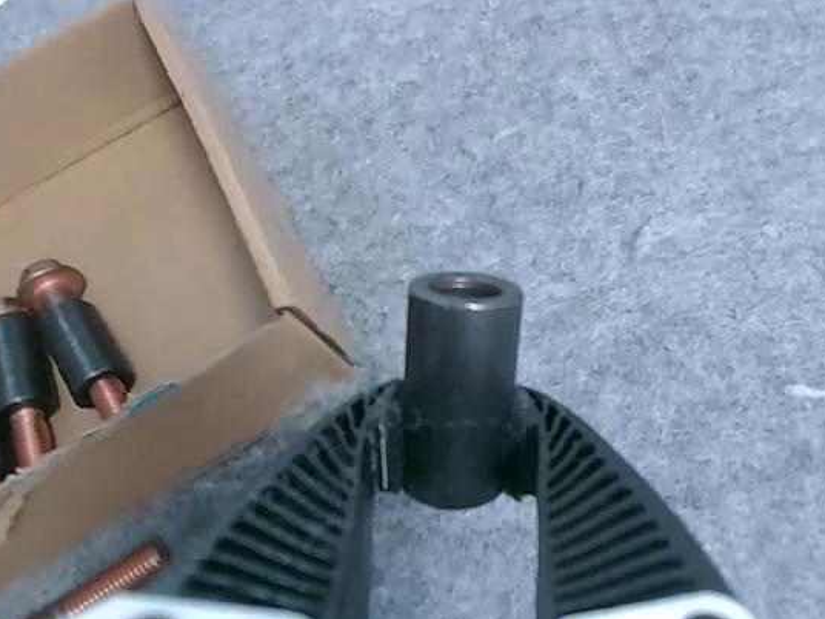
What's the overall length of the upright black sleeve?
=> 0.039 m
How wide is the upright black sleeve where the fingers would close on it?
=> 0.018 m
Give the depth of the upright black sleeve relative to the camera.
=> 0.108 m
